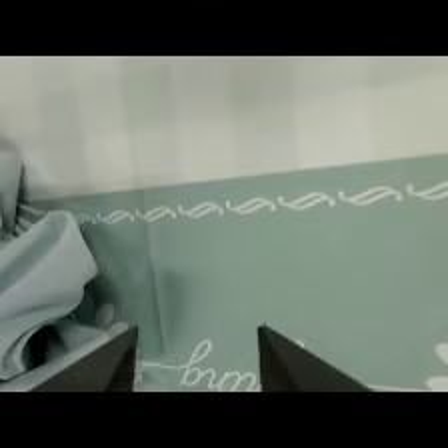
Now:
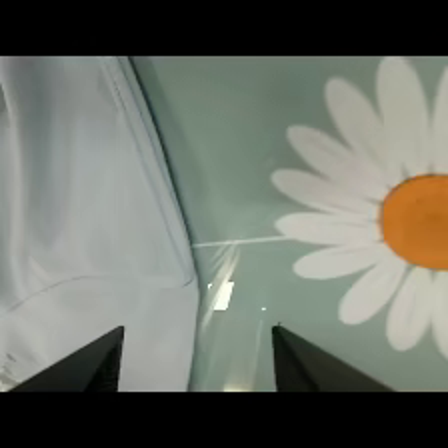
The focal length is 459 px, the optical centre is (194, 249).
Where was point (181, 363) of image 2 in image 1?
out of view
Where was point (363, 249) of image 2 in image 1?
out of view
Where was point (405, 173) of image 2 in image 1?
out of view
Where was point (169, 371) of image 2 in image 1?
out of view
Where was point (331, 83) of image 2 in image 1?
out of view
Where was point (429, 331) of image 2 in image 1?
out of view
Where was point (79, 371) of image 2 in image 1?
on the gripper
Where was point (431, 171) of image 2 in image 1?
out of view
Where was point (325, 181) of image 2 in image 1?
out of view
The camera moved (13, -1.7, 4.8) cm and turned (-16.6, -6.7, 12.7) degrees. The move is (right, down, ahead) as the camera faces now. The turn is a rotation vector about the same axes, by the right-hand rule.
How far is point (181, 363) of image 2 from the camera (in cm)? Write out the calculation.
In image 1: out of view, so can't triangulate
Depth ≈ 27.9 cm
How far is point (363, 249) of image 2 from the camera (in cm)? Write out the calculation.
In image 1: out of view, so can't triangulate
Depth ≈ 18.1 cm
